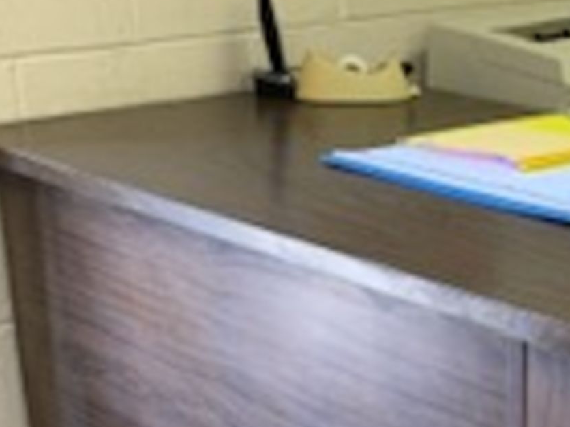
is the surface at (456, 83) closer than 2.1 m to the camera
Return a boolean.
False
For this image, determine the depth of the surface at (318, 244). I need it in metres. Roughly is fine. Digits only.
2.9
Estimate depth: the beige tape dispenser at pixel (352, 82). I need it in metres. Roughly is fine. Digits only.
3.9
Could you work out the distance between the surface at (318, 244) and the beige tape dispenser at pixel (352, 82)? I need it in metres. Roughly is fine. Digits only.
1.1
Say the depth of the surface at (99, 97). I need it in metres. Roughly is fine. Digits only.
3.8
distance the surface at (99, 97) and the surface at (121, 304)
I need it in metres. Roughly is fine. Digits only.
0.5
